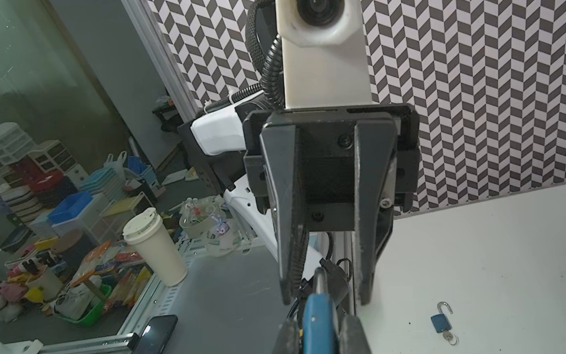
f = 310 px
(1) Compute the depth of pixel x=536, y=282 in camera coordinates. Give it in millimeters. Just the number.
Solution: 509
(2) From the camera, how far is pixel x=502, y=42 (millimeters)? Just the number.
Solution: 545
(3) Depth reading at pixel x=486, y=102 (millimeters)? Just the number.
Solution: 605
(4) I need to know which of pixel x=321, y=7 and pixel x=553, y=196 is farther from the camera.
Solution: pixel x=553, y=196
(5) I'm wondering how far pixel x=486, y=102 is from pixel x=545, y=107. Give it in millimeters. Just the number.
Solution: 122
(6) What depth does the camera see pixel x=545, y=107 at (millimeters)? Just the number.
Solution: 590
